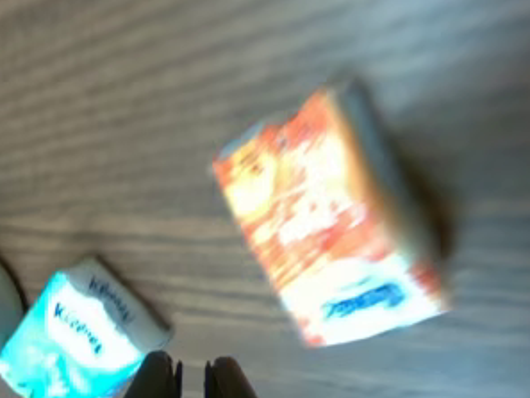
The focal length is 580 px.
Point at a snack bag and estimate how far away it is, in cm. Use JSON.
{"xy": [338, 231], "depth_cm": 17.2}
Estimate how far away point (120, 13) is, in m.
0.22
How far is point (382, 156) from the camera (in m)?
0.18
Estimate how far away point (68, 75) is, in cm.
23.8
